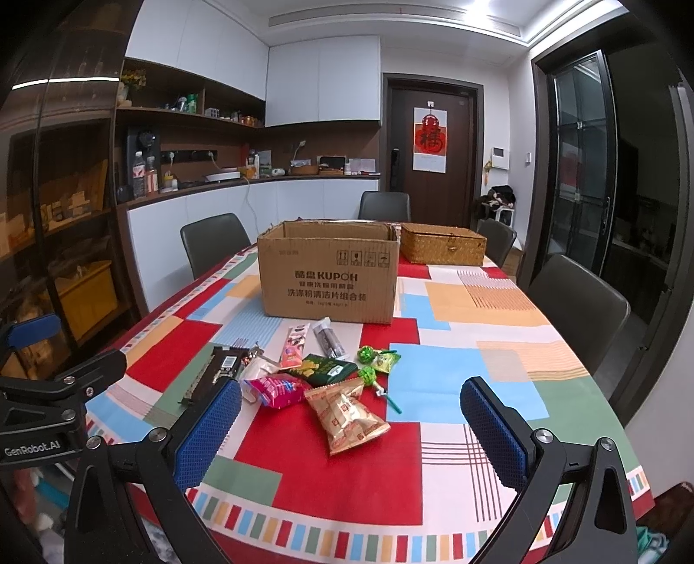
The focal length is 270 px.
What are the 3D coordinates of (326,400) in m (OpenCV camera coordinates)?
(-0.026, 0.107, 0.269)

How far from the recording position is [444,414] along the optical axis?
285 mm

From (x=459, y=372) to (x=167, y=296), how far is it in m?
1.288

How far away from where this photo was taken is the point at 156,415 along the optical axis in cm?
25.2

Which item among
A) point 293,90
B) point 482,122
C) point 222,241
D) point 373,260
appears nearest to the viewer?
point 373,260

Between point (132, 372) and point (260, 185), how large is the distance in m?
1.897

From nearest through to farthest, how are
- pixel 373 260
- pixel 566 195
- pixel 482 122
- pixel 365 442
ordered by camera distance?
pixel 365 442
pixel 373 260
pixel 566 195
pixel 482 122

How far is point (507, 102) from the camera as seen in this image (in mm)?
1738

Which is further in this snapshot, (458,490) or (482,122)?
(482,122)

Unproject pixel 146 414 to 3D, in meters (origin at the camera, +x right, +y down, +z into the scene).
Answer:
(-0.268, 0.151, 0.250)

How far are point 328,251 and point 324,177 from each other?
77.32 inches

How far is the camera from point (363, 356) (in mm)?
367

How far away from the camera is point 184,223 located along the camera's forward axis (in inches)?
44.77

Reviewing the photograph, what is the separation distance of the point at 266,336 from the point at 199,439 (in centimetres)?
37.6

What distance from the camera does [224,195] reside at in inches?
56.86

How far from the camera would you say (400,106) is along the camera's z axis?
2125mm

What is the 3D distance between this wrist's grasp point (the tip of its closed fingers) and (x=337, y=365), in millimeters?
200

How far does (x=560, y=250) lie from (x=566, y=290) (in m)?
1.348

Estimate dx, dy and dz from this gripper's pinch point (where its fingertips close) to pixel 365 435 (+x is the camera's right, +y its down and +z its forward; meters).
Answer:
(0.014, 0.102, 0.117)

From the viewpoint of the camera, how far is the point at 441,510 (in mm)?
175

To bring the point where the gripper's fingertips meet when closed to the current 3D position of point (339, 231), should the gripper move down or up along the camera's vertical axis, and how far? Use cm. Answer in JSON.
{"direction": "up", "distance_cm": 17.5}

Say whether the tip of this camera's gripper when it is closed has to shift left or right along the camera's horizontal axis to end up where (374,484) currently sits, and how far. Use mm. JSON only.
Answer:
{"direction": "right", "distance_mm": 22}

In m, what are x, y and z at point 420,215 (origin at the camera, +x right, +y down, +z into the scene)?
(0.712, -0.860, 2.599)

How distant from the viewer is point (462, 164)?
2285mm

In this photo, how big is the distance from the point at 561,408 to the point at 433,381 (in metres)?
0.199

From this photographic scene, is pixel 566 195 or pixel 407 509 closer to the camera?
pixel 407 509
